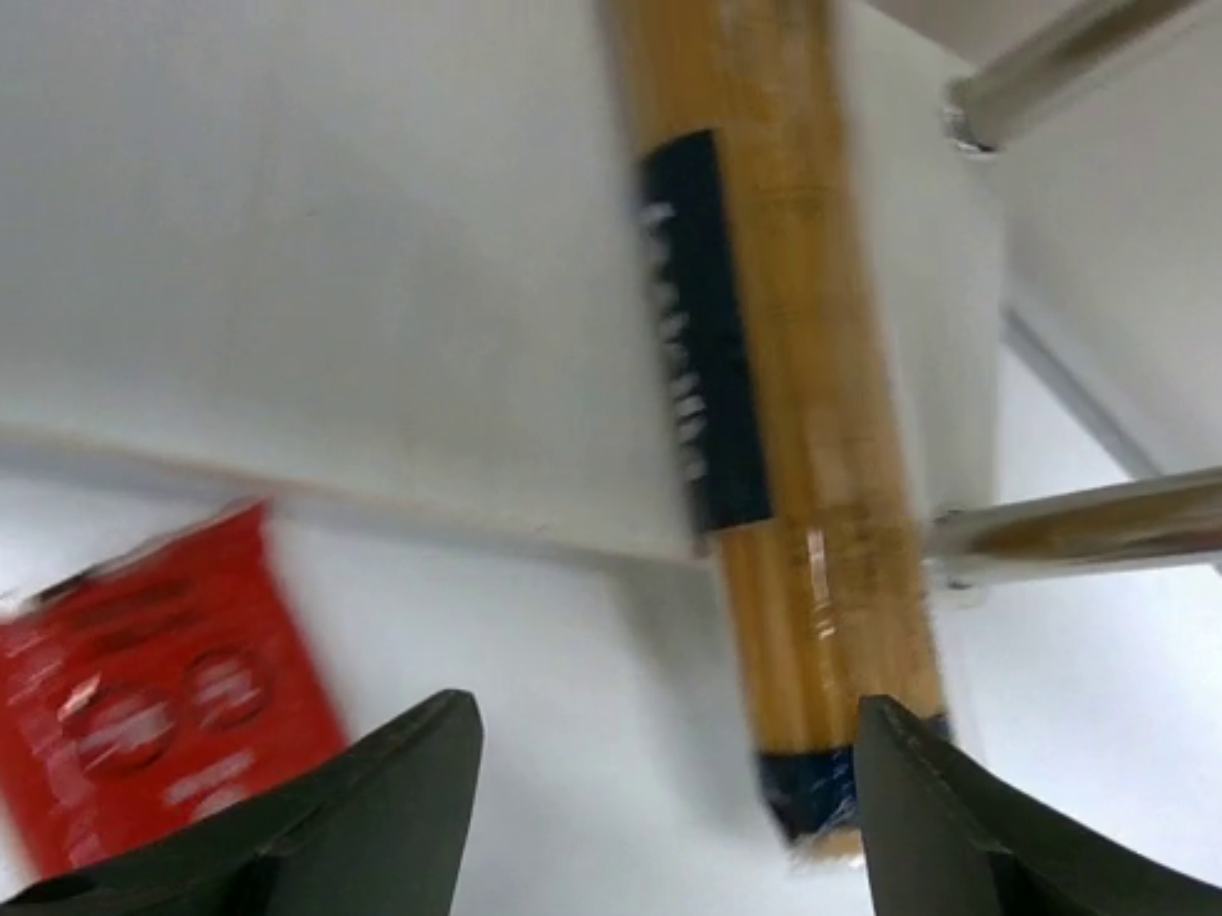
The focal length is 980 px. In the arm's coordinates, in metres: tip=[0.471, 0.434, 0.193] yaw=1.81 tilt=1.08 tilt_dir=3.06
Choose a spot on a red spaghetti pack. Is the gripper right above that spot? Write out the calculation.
Red spaghetti pack: at (150, 695)
Going straight down, the gripper lands at: (464, 712)
Gap right in the picture ≈ -0.068 m
Gap up in the picture ≈ 0.003 m
Picture right, in the arm's axes = (cos(yaw), sin(yaw)) = (cos(1.81), sin(1.81)) = (-0.237, 0.972)
Picture up, in the arm's axes = (-sin(yaw), cos(yaw)) = (-0.972, -0.237)
Move = gap right × picture right + gap up × picture up = -0.068 × (-0.237, 0.972) + 0.003 × (-0.972, -0.237) = (0.013, -0.067) m
Target = tip + move = (0.471, 0.434) + (0.013, -0.067) = (0.484, 0.367) m
Distance to move = √(0.013² + (-0.067)²) = 0.068 m
Lined up (within 0.02 m)? 0.068 ≥ 0.02, so no
